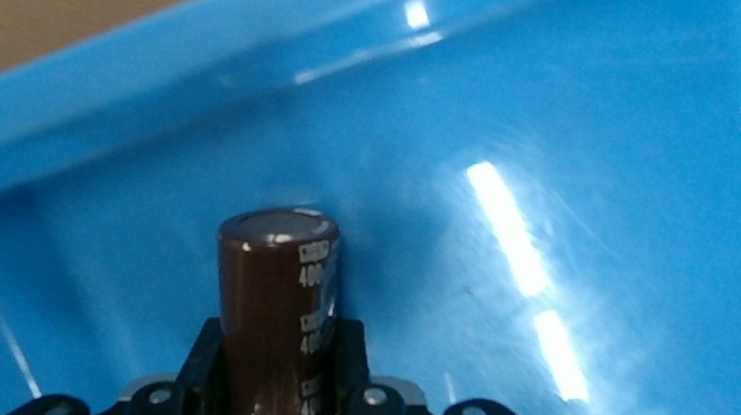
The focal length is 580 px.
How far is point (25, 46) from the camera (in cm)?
14.8
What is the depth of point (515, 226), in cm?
15.0
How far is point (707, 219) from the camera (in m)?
0.148
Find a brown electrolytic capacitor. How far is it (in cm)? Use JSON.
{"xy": [274, 300], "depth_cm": 12.4}
